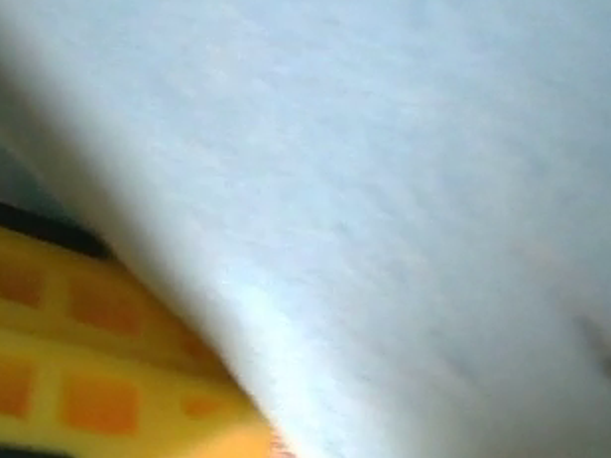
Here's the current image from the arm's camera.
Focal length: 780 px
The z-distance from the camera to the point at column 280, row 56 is 0.067 m.
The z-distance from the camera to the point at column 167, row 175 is 0.091 m.
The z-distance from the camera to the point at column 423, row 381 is 0.075 m.
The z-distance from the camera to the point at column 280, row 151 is 0.073 m.
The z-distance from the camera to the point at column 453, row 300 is 0.065 m.
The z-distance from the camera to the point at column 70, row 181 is 0.114 m.
